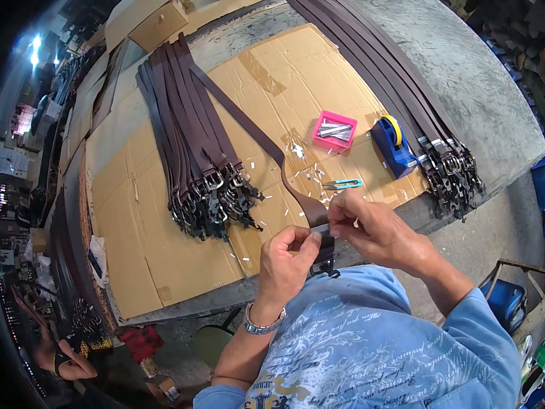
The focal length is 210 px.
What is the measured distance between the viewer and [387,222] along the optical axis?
8.43 inches

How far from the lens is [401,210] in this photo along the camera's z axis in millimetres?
485

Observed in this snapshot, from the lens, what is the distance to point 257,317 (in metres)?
0.265

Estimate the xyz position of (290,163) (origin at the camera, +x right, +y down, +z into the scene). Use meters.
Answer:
(0.048, -0.112, 0.572)

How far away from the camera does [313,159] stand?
0.553 m

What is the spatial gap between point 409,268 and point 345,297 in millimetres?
144

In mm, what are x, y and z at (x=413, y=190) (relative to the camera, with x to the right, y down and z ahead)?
(377, -40, 471)

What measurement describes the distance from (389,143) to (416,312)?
1253mm

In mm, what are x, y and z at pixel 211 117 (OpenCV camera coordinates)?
(-214, -295, 651)

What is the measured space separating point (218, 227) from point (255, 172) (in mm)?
194

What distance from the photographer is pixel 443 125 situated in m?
0.445

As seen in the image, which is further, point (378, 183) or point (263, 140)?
point (263, 140)

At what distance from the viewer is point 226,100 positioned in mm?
655

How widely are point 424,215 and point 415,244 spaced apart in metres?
0.352

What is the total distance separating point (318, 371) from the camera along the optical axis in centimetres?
18.6

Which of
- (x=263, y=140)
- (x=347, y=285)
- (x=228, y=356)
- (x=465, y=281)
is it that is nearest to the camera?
(x=465, y=281)

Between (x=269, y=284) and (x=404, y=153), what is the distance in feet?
1.430

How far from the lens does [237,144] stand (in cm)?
61.7

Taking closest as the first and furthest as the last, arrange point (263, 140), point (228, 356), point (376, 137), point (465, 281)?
point (465, 281), point (228, 356), point (376, 137), point (263, 140)

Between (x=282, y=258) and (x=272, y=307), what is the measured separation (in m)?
0.071

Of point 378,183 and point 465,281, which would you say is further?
point 378,183

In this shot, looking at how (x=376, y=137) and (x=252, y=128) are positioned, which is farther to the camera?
(x=252, y=128)

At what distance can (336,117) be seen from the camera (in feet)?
1.732
